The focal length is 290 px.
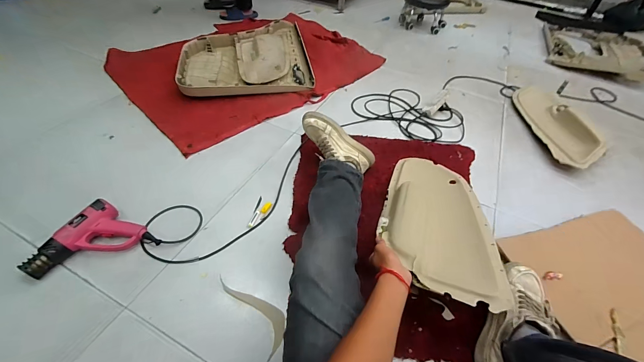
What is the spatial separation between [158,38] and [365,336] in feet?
6.63

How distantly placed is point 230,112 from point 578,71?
2.00 metres

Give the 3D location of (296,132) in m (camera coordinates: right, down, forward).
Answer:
(-0.105, -0.199, 1.162)

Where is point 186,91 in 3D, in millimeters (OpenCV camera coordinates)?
(-575, -379, 1210)

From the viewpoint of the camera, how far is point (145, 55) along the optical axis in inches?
52.31

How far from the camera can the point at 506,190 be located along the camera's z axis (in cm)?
105.0

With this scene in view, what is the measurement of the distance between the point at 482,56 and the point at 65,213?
2.19 meters

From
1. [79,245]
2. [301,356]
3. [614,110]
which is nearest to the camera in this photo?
[301,356]

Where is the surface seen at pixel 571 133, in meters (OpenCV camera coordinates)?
(1.056, -0.202, 1.213)

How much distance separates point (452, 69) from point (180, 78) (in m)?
1.45

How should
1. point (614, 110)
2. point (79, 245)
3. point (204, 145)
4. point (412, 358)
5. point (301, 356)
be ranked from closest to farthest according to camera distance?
point (301, 356) < point (412, 358) < point (79, 245) < point (204, 145) < point (614, 110)

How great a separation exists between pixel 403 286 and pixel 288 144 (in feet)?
2.38

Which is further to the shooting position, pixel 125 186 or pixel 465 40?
pixel 465 40

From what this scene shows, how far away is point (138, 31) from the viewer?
5.771 feet

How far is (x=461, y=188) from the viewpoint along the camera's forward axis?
88.2cm

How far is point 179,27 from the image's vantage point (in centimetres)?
185.5

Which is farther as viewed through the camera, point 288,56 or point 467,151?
point 288,56

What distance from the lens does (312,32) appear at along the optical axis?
1.74 meters

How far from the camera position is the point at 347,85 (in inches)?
56.32

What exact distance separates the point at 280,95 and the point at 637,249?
1347 millimetres

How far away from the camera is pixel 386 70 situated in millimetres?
1574

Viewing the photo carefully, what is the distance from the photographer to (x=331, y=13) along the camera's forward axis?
2158 mm

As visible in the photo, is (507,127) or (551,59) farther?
(551,59)
